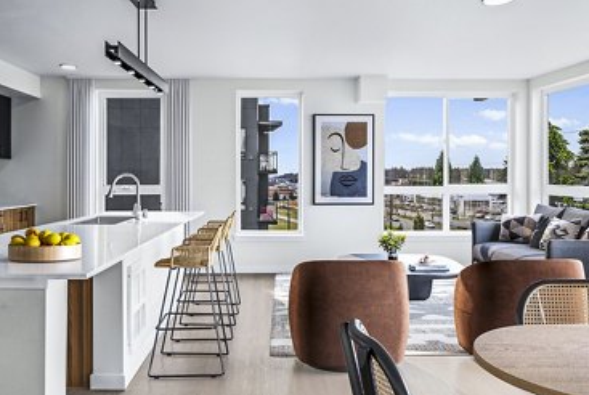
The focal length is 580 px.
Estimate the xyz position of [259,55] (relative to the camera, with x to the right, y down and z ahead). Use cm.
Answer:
(-36, -145, 590)

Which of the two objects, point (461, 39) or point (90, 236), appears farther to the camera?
point (461, 39)

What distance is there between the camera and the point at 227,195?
7229mm

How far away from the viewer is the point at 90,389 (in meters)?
3.38

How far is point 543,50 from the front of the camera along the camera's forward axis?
5.76m

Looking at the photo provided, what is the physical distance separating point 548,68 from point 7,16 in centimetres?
558

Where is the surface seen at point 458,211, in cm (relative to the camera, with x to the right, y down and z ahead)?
(215, 18, 774)

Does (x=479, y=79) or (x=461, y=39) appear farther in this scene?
(x=479, y=79)

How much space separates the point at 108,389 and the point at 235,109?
443 cm

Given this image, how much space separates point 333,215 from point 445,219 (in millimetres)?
1520

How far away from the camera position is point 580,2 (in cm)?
415

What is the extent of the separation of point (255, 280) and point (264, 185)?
1.24m

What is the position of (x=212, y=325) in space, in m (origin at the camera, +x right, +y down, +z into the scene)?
(-0.66, 1.02, 4.64)

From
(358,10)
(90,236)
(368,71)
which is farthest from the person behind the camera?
(368,71)

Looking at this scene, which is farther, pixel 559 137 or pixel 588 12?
pixel 559 137

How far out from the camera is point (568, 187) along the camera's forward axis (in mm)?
6801

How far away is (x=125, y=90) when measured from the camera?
281 inches

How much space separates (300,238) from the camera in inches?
290

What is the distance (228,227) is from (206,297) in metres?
1.16

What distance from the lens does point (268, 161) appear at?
24.3 ft

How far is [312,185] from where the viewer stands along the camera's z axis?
24.1ft

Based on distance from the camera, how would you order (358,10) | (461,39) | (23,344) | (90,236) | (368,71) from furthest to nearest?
(368,71) → (461,39) → (358,10) → (90,236) → (23,344)

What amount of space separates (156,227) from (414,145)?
4476 millimetres
